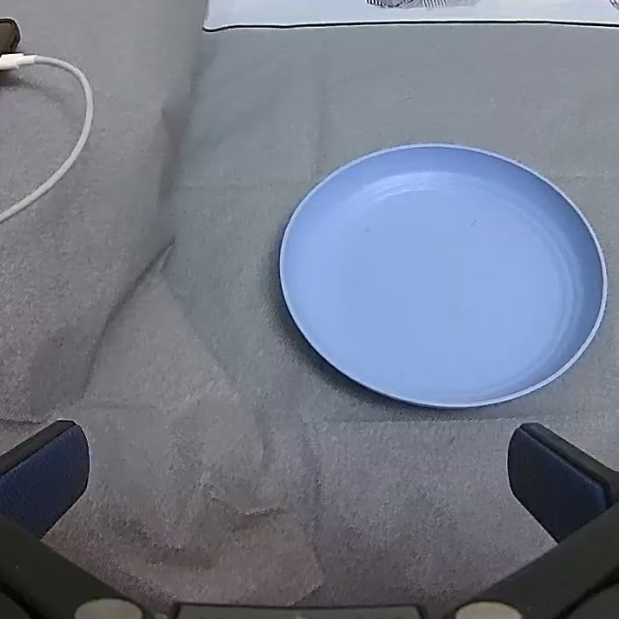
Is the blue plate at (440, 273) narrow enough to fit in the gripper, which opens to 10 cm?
Nope.
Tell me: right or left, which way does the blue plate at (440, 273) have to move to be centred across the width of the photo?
left
